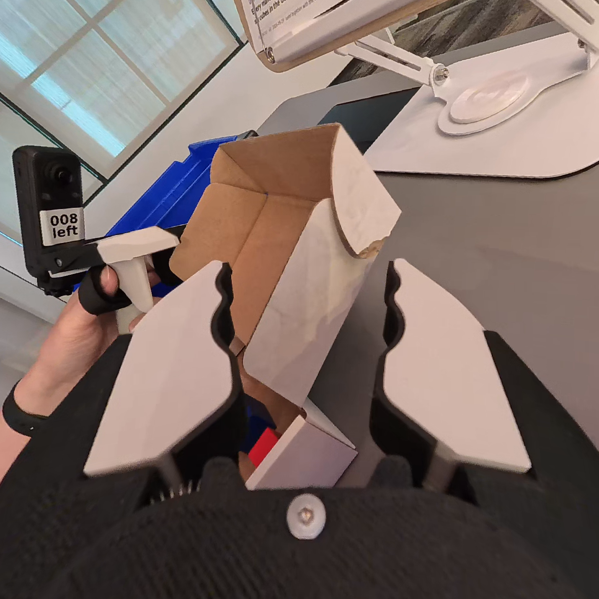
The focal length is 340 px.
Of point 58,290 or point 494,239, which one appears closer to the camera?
point 494,239

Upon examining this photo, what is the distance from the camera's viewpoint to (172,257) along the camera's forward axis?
0.26 meters

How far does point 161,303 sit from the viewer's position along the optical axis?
104 mm

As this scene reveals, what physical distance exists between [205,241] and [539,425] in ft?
0.76

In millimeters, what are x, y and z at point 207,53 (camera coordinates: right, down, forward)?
(-723, -1952, 2586)

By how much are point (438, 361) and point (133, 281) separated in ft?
0.74

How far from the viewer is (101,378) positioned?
8.1 cm

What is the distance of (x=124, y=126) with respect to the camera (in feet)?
8.20

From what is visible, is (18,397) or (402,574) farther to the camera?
(18,397)

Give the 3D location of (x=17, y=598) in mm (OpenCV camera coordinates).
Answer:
(-38, 40, 49)

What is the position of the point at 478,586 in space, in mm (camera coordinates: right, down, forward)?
(23, 37, 45)

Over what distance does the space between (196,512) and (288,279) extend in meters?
0.08

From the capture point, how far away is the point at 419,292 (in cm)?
10.6

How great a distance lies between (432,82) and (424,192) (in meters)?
0.14

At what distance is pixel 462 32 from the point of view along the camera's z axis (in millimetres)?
2072

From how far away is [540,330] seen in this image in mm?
164

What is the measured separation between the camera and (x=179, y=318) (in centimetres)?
9.8

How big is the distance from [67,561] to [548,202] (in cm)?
25.6

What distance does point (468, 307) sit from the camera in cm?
19.5

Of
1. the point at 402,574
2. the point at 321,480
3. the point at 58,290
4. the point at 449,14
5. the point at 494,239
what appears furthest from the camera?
the point at 449,14

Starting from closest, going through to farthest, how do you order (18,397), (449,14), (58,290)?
(18,397)
(58,290)
(449,14)

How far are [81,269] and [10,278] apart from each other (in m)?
2.81

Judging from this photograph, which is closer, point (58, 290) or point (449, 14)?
point (58, 290)
